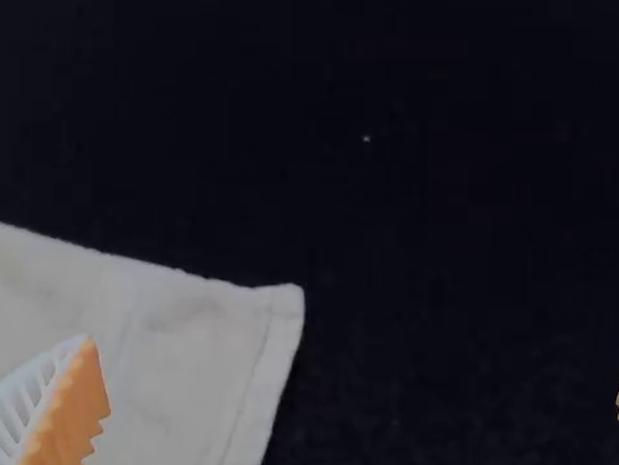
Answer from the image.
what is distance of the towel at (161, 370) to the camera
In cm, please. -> That's 26.8 centimetres.
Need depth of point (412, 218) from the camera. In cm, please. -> I'd estimate 32.4 centimetres.
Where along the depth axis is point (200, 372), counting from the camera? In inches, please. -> Roughly 10.5 inches.
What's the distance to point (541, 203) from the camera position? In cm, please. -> Looks like 33.1 centimetres.
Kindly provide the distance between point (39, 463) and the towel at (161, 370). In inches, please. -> Close to 6.8 inches.
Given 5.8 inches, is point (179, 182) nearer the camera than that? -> no
